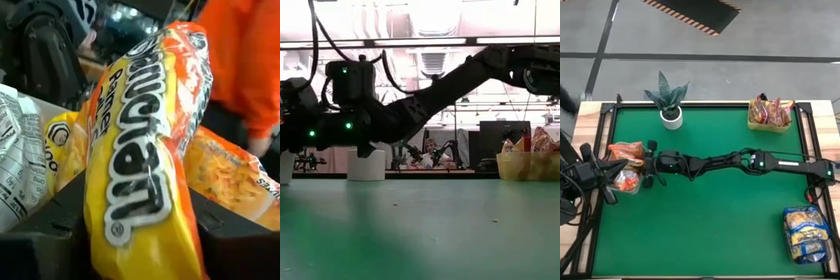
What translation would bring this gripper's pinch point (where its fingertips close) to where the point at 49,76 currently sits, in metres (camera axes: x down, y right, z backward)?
(-0.067, -0.063, -0.077)

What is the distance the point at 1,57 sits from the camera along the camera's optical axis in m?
0.176

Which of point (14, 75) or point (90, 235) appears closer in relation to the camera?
point (90, 235)

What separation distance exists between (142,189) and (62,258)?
2.3cm

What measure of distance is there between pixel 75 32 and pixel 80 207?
163 millimetres

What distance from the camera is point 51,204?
0.233 ft

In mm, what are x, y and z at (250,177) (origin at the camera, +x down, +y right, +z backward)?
(16, 47, -118)

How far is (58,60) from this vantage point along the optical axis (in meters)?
0.180

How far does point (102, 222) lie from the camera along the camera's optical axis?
0.197ft

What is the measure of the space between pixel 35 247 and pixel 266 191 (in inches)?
4.08

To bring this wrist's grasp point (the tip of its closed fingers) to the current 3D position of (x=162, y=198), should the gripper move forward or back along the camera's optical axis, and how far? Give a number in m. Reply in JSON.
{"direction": "back", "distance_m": 0.049}

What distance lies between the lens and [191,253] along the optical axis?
59 millimetres

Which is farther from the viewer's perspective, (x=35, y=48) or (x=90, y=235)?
(x=35, y=48)

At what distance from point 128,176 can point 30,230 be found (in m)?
0.027

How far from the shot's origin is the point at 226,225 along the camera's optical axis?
0.067 m

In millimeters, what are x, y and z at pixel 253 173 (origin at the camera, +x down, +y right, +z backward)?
(14, 49, -119)

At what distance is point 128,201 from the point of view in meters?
0.060

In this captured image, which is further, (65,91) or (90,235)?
(65,91)

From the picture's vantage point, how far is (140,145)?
0.216 feet

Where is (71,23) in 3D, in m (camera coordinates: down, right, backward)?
(-0.086, -0.051, -0.185)

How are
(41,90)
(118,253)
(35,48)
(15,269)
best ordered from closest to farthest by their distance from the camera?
(15,269) < (118,253) < (35,48) < (41,90)

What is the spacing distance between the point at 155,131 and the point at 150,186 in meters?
0.015

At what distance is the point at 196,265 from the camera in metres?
0.059

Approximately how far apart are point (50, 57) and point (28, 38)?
0.063ft

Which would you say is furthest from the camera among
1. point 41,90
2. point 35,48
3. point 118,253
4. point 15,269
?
point 41,90

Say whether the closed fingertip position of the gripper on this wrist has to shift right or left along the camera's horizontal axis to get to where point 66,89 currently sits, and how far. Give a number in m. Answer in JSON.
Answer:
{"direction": "left", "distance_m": 0.053}

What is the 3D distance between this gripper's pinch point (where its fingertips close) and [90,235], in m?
0.048
